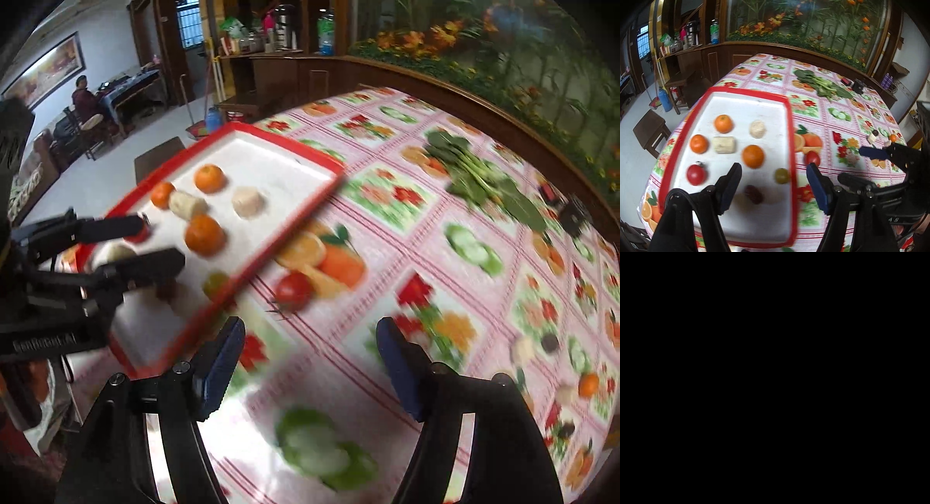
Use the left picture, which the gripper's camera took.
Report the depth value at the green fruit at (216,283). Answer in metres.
0.184 metres
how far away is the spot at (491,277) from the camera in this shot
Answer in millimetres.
199 millimetres
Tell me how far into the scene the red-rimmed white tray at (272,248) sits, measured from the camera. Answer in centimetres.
20.1 centimetres
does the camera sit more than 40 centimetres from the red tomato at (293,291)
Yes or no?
No
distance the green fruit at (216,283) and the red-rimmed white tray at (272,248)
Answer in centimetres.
5.6 centimetres
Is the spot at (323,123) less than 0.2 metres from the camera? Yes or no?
No
